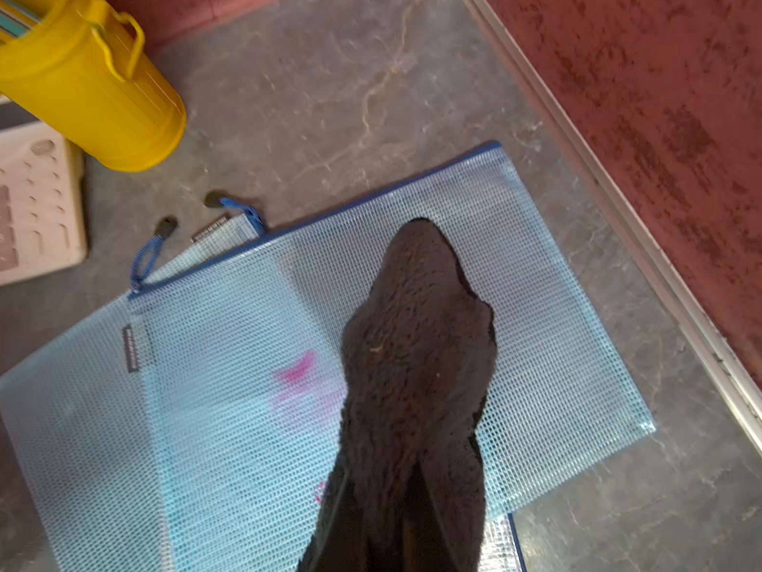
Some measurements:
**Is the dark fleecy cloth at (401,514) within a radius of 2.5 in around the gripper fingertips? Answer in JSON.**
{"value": true}

